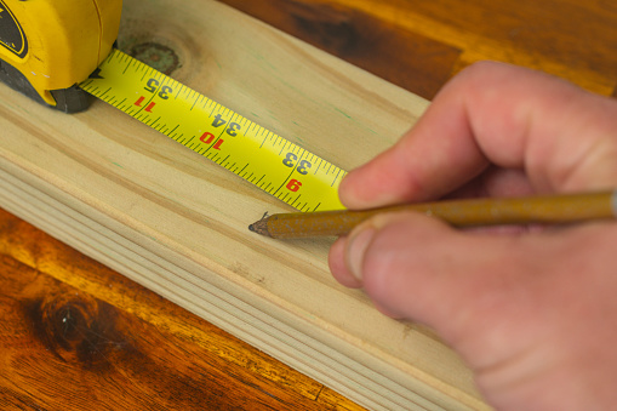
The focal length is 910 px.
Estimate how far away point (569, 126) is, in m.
0.242
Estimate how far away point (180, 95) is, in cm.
32.7
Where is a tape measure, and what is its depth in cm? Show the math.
Pixel: (218, 132)
Opposite edges: (97, 69), (342, 205)
Apparent size = √((342 - 97)² + (205 - 69)²) = 280 px
True size ≈ 9.8 cm
Distance = focal length · true size / apparent size = 910 · 9.8 / 280 = 31.9 cm
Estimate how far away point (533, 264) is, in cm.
22.4
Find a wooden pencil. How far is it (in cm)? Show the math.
Pixel: (449, 212)
Opposite edges: (249, 227), (612, 205)
Apparent size = √((612 - 249)² + (227 - 205)²) = 364 px
True size ≈ 9.5 cm
Distance = focal length · true size / apparent size = 910 · 9.5 / 364 = 23.8 cm
